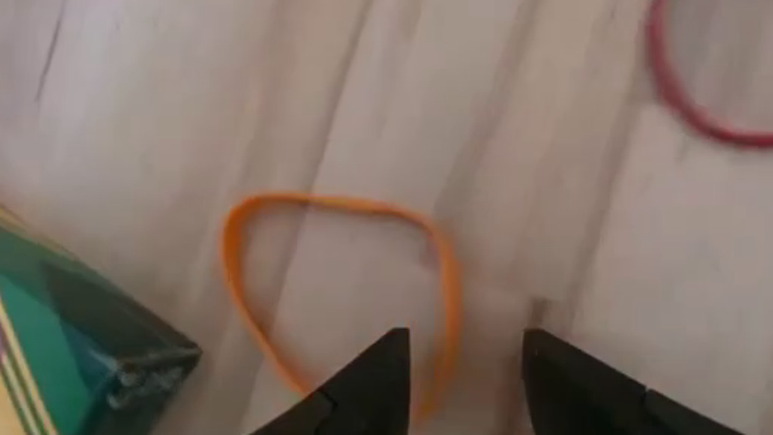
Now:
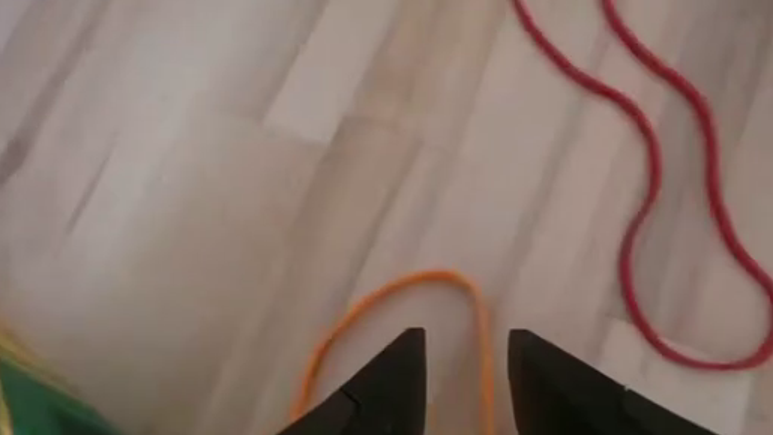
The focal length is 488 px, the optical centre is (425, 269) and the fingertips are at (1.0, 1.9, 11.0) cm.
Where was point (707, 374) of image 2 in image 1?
[765, 151]
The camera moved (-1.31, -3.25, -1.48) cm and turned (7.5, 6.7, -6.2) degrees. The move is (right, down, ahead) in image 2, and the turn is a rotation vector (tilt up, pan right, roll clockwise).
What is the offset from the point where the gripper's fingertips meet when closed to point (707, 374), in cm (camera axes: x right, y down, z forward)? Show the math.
Match in image 1: (765, 151)
Lens distortion: small
With the camera's turn undone = (765, 151) rotated by (-7.5, -6.7, 6.2) degrees = (688, 254)
Shift in y = 254 - 374 = -120 px
Pixels from centre = 254 - 269 = -15 px
Depth = (focal length · move down - pixels from centre · move ahead) / shift = (488 · (-3.25) - (-15) · (-1.48)) / (-120) = (-1586 - 22.2) / (-120) = -1608.2 / (-120) = 13.4 cm
Right of the camera = (x - centre x) · depth / focal length = (707 - 425) · 13.4 / 488 = 7.7 cm
Down from the camera = (y - centre y) · depth / focal length = (374 - 269) · 13.4 / 488 = 2.9 cm
From the fingertips = (right, down, depth) - fingertips = (7.7, 2.9, 13.4) - (1.0, 1.9, 11.0) = (6.7, 1.0, 2.4) cm
Would the fingertips close on that exact spot? no
